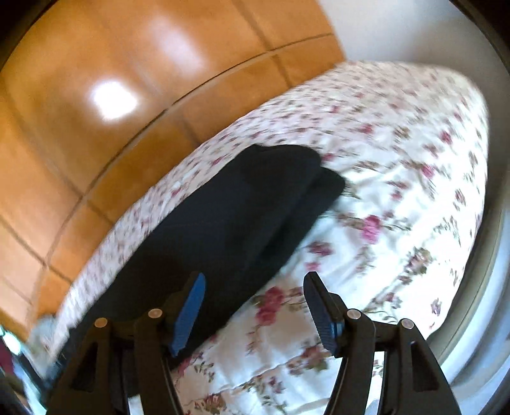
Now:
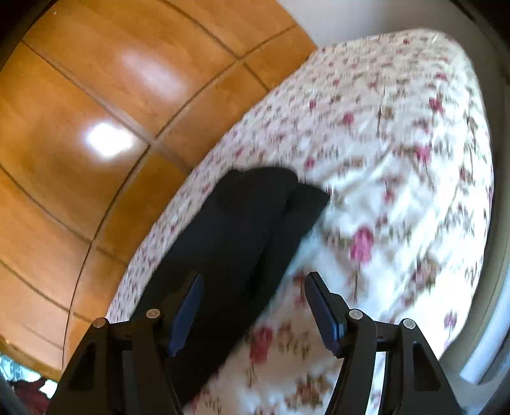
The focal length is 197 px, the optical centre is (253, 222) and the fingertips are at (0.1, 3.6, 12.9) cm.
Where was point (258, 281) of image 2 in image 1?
[274, 247]
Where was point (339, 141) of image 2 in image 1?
[358, 145]
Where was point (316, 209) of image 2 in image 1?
[334, 193]
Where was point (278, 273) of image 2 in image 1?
[294, 242]
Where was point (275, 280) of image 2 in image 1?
[290, 248]
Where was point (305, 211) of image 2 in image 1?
[324, 193]
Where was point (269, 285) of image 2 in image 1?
[284, 252]
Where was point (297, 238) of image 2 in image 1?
[314, 215]
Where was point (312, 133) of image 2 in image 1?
[333, 133]
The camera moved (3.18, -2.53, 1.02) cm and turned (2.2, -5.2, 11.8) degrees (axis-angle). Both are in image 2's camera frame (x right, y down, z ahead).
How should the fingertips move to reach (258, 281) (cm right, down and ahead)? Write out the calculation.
Same point in image 1: (274, 247)
Lens distortion: small
With the camera's turn undone = (274, 247) rotated by (-2.2, 5.2, -11.8) degrees = (298, 248)
Shift in x = 298 - 258 = 40 px
Pixels from centre = 298 - 253 = 45 px
Depth = (focal length * move right - pixels from centre * move ahead) / shift = (197 * 3.18 - 45 * 1.02) / 40 = (626.46 - 45.9) / 40 = 580.56 / 40 = 14.5 cm
Right of the camera: about 0.4 cm
Down from the camera: about 4.5 cm
From the fingertips = (right, down, depth) - fingertips = (0.4, 4.5, 14.5) - (0.1, 3.6, 12.9) = (0.3, 0.9, 1.6) cm
Between the fingers? maybe
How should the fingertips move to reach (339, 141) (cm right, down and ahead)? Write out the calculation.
Same point in image 1: (358, 145)
Lens distortion: too large to triangulate
Depth by eye: about 18.7 cm
Right of the camera: about 9.4 cm
Down from the camera: about -8.8 cm
From the fingertips = (right, down, depth) - fingertips = (9.4, -8.8, 18.7) - (0.1, 3.6, 12.9) = (9.3, -12.4, 5.8) cm
Between the fingers? no
